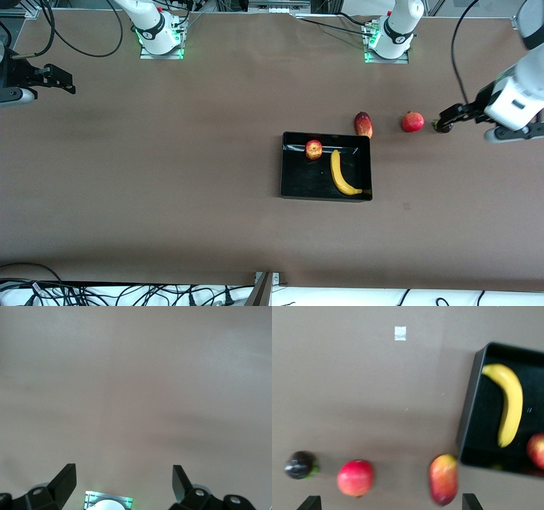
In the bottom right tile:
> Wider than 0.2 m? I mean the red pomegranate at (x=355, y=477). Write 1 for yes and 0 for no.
0
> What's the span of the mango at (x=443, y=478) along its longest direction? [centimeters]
Approximately 11 cm
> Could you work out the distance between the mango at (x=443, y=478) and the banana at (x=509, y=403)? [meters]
Approximately 0.22 m
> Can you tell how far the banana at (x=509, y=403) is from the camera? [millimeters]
Approximately 513 mm
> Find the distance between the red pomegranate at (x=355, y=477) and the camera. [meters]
Approximately 0.51 m
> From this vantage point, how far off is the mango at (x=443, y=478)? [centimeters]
Approximately 53 cm
